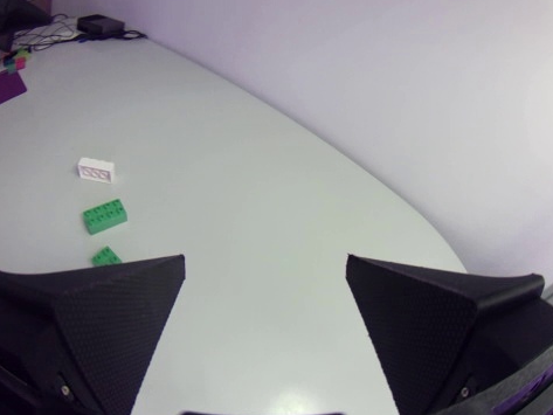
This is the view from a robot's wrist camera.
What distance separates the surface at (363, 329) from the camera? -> About 38 centimetres
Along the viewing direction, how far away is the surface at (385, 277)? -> About 8 centimetres
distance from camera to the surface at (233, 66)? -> About 72 centimetres
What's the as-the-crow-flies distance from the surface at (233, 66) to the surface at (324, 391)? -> About 83 centimetres
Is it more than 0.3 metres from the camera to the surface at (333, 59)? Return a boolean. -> True
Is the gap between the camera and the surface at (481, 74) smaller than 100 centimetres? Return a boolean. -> True
